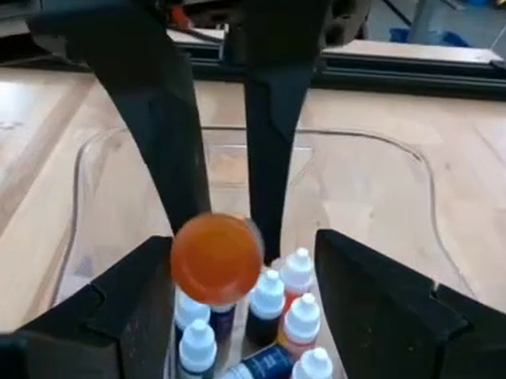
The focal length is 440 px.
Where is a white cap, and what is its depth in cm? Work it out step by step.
Location: (303, 315)
Opposite edges: (302, 296), (302, 343)
Size in pixels = 343 − 296 = 47 px
Physical size ≈ 2.2 cm
Depth = focal length × physical size ÷ size in pixels = 440 × 2.2 ÷ 47 = 20.6 cm
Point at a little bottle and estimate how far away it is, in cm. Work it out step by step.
Location: (198, 348)
Opposite edges: (180, 357), (215, 359)
Size in pixels = √((215 − 180)² + (359 − 357)²) = 35 px
Physical size ≈ 1.6 cm
Depth = focal length × physical size ÷ size in pixels = 440 × 1.6 ÷ 35 = 20.1 cm
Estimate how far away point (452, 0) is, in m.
3.31
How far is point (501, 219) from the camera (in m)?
0.34
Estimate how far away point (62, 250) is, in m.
0.29
